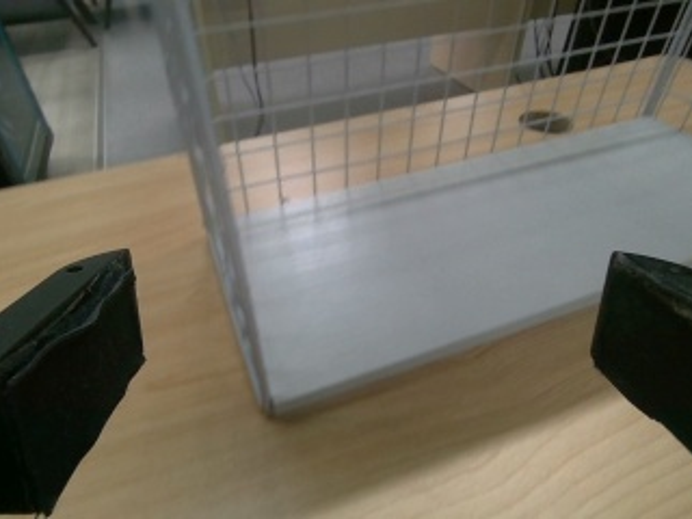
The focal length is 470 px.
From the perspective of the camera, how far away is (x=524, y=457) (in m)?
0.221

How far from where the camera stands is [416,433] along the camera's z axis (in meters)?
0.231

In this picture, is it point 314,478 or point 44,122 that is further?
point 44,122

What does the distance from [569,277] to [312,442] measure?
0.186m

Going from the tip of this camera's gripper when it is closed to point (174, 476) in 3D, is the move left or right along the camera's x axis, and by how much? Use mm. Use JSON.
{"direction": "left", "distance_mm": 84}

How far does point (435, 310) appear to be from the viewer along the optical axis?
27.6cm

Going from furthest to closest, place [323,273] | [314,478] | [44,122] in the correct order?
[44,122], [323,273], [314,478]

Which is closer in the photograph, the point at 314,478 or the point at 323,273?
the point at 314,478

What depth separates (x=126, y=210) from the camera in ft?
1.208

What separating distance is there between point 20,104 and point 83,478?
1.663m

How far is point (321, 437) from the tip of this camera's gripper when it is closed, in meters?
0.145

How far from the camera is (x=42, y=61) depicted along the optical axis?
8.003ft

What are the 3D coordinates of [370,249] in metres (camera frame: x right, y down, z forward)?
(0.016, -0.006, 0.315)

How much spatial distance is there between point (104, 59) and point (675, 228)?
9.253 feet

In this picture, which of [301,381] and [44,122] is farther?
[44,122]

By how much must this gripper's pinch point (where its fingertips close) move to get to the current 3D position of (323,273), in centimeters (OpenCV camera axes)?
(-1.8, 0.7, 18.5)

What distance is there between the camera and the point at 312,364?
249 millimetres

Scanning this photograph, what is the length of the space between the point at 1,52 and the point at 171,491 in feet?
5.609

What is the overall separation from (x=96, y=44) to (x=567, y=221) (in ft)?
10.061

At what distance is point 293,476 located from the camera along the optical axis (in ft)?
0.704

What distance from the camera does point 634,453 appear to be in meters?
0.223

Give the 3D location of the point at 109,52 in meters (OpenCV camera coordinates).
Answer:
(-1.321, -1.152, 2.526)

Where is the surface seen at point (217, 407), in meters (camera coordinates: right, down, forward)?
(-0.067, 0.077, 0.240)

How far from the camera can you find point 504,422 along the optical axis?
9.24 inches

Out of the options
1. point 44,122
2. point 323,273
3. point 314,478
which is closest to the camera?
point 314,478

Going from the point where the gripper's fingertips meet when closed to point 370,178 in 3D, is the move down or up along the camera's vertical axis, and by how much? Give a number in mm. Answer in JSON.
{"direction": "up", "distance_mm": 71}

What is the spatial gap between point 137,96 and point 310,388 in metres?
2.241
